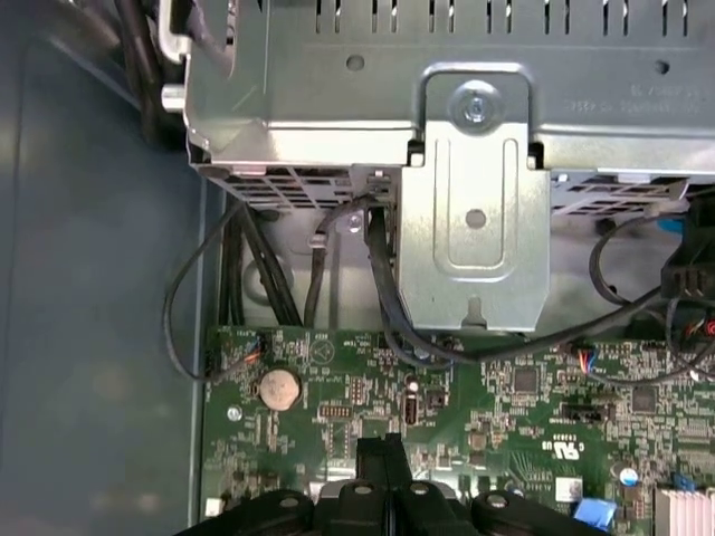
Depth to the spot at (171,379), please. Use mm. 197
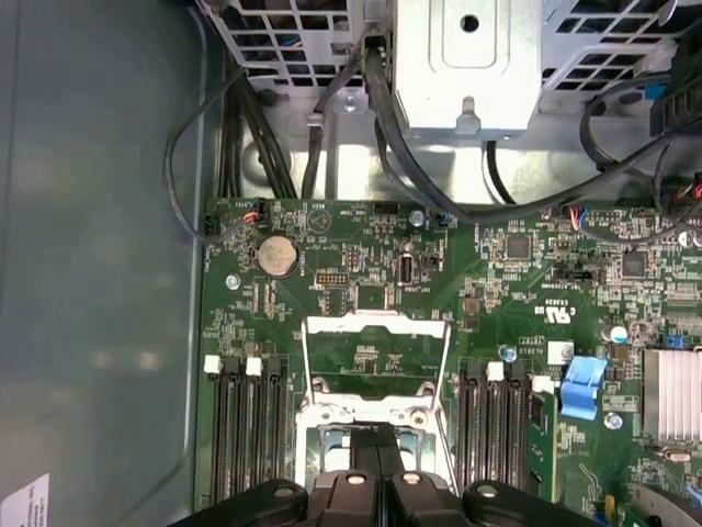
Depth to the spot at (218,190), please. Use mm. 241
